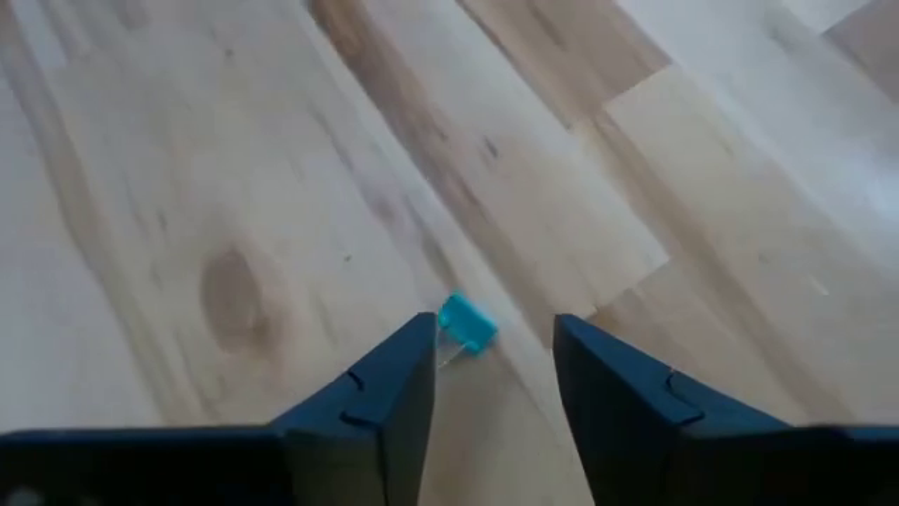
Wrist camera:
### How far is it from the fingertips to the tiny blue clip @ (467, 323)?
0.014 meters

